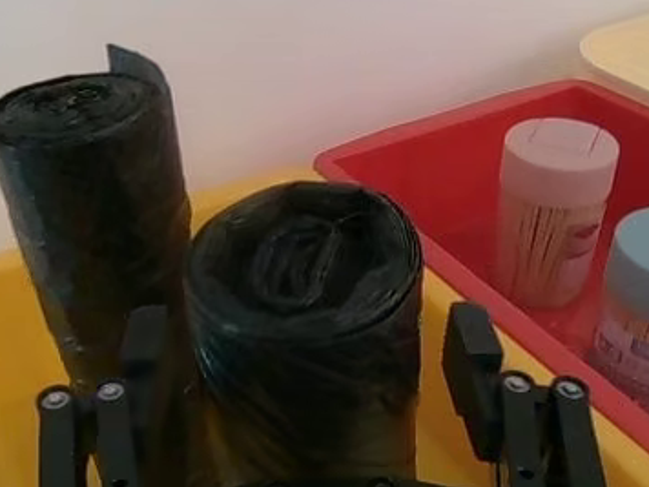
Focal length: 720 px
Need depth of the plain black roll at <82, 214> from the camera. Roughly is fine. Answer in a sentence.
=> The range from the camera to the plain black roll at <82, 214> is 19 cm.
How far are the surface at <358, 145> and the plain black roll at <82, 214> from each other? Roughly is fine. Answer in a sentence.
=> The estimated distance from the plain black roll at <82, 214> to the surface at <358, 145> is 22 cm.
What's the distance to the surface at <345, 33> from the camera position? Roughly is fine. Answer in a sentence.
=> In camera coordinates, the surface at <345, 33> has a depth of 41 cm.
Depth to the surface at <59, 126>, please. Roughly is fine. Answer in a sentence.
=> From where the picture was taken, the surface at <59, 126> is about 18 cm away.
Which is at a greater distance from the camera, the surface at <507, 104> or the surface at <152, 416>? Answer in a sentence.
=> Measured from the camera, the farther of the surface at <507, 104> and the surface at <152, 416> is the surface at <507, 104>.
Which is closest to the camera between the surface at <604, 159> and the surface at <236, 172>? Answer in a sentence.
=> In this photo, of the surface at <604, 159> and the surface at <236, 172>, the one closer to the camera is the surface at <604, 159>.
